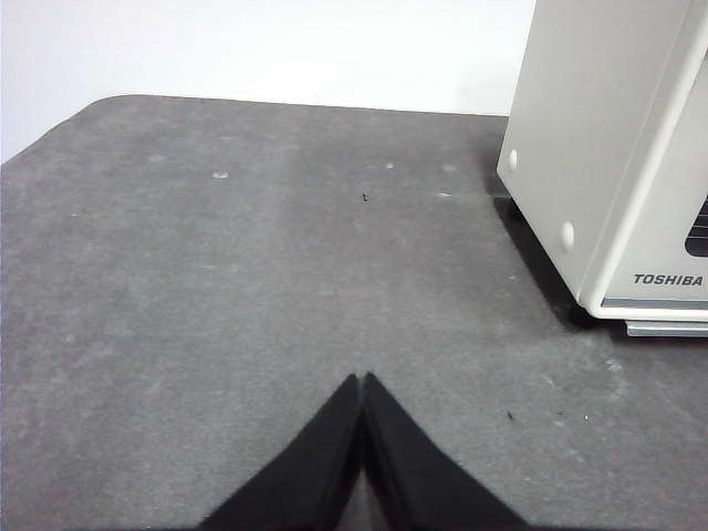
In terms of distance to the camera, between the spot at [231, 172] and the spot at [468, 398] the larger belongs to the spot at [231, 172].
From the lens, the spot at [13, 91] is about 66.6 cm away.
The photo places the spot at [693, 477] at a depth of 24.4 cm.
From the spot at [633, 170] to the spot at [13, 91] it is 74.8 cm.
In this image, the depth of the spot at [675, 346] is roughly 32.3 cm.
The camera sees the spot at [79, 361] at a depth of 28.0 cm.
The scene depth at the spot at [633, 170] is 26.0 cm.
